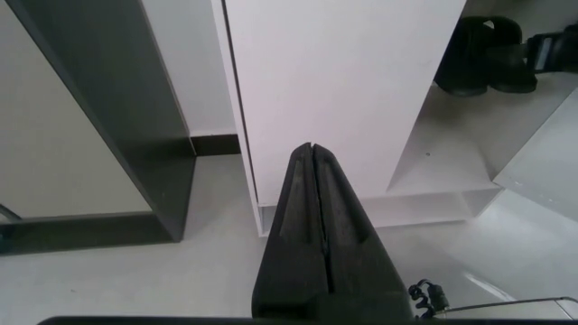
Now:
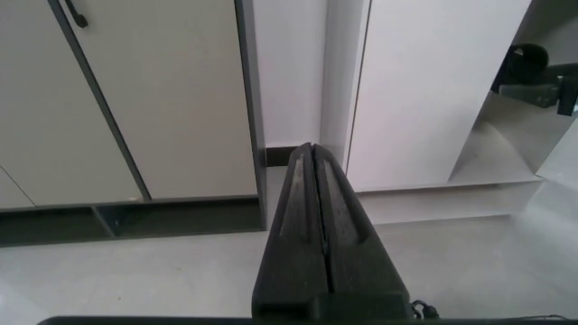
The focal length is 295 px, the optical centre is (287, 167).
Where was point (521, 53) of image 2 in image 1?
[492, 26]
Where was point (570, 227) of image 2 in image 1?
[530, 235]
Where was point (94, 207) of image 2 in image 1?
out of view
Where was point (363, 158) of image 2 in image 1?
[271, 172]
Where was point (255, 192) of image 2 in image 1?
[147, 208]
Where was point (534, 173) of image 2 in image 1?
[491, 180]
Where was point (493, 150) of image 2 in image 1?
[451, 146]
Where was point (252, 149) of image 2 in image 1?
[122, 166]
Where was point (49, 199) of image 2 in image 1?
out of view
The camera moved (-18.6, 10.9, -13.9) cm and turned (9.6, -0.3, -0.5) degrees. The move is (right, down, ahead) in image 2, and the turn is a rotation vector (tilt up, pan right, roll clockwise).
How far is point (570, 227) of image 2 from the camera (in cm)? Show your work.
In image 1: (530, 235)
Lens distortion: small
With the camera's turn undone = (530, 235) rotated by (-9.6, 0.3, 0.5) degrees = (546, 292)
Parallax in y = 292 - 227 = 65 px
Pixels from centre = 292 - 167 = 125 px
Depth = (focal length * move down - pixels from centre * move ahead) / parallax = (295 * 10.9 - 125 * (-13.9)) / 65 = (3215.5 - (-1737.5)) / 65 = 4953 / 65 = 76.2 cm
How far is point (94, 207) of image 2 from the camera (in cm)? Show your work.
In image 1: out of view, so can't triangulate
Estimated depth ≈ 65.4 cm
